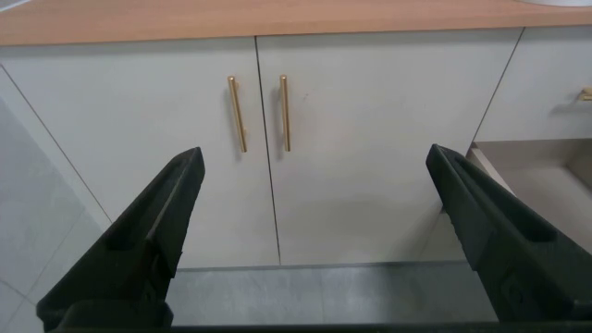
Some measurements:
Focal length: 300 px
Give the depth of the cabinet doors at (259, 120) relative to the camera. Use centimeters. Tell me briefly.

Somewhere near 54.5 cm.

How much distance lies between the cabinet doors at (259, 120) and pixel (562, 51), point to point? Use centimeters. Tell me briefly.

Close to 50.4 cm.

What is the distance between the camera and pixel (225, 264)? Use centimeters. Answer in a sentence.

I'd estimate 87.4 cm.

what's the real distance pixel (295, 29) to pixel (283, 296)
Use centimeters. Answer in a sentence.

It's about 78.1 cm.

Of pixel (562, 51) and pixel (362, 265), which has the smaller depth? Answer in a sentence.

Pixel (562, 51) sits closer.

